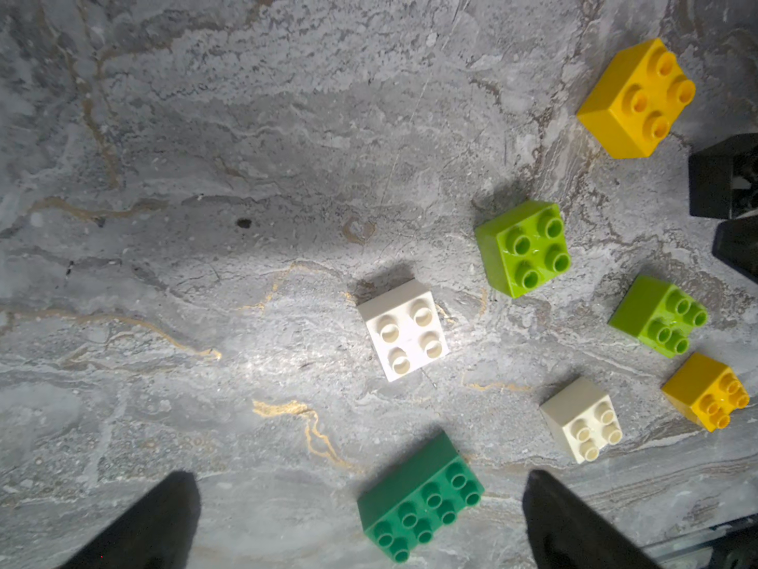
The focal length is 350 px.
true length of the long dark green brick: 6 centimetres
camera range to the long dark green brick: 19 centimetres
